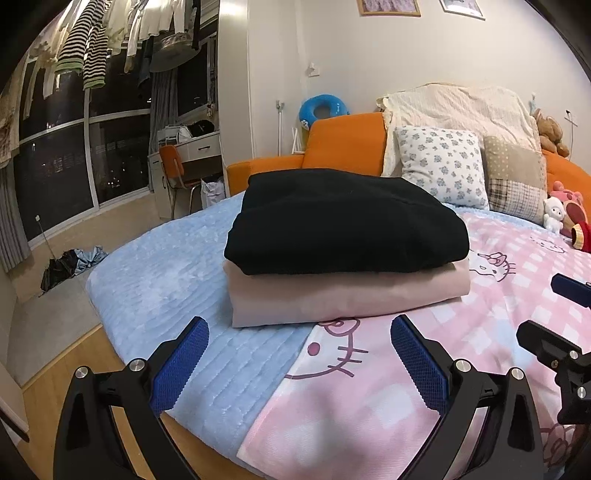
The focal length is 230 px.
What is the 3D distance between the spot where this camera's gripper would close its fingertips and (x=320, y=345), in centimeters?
9.9

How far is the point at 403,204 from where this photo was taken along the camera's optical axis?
8.12 inches

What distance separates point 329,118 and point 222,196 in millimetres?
838

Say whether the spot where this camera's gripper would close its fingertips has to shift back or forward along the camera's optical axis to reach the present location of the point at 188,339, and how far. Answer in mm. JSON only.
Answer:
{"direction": "back", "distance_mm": 43}

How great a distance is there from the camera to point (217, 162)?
4.944 feet

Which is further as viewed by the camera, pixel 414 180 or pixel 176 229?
pixel 414 180

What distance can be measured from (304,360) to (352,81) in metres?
1.567

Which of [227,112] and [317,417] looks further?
[227,112]

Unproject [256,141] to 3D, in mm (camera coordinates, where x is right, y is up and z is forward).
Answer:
(-241, 676, 1204)

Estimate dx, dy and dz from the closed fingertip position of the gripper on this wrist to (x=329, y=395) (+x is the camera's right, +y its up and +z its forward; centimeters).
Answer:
(2.6, -7.7, 2.8)

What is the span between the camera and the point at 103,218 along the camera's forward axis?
151.5cm

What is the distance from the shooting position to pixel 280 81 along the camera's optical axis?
1.234 meters

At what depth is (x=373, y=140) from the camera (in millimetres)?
931

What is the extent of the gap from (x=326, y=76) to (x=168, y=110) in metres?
1.756

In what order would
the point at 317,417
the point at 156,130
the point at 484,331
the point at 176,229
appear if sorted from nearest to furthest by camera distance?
1. the point at 317,417
2. the point at 484,331
3. the point at 176,229
4. the point at 156,130

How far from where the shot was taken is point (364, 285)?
0.217 meters

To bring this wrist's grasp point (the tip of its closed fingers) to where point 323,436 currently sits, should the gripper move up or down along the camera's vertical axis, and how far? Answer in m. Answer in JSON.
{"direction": "down", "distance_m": 0.094}

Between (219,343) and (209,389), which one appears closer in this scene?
(209,389)

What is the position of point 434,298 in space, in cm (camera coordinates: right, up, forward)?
(16.4, -5.0, 23.5)

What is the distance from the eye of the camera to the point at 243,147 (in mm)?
1213

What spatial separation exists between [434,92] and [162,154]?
6.760ft

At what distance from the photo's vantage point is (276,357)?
20.2 cm

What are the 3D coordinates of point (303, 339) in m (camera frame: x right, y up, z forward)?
(0.007, -0.084, 0.222)

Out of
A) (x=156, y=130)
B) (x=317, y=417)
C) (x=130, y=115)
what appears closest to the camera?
(x=317, y=417)

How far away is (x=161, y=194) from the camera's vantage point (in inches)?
75.53

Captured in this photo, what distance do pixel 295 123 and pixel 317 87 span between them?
31.5cm
